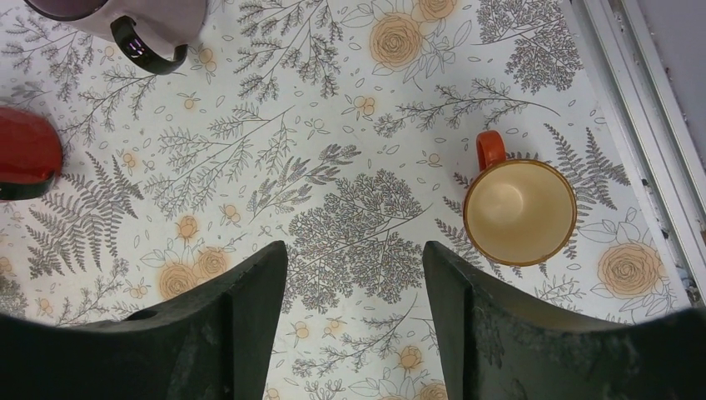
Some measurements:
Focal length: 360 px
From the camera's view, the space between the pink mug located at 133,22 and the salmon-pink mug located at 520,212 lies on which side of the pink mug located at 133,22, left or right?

right

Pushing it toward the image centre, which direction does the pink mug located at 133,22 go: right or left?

right

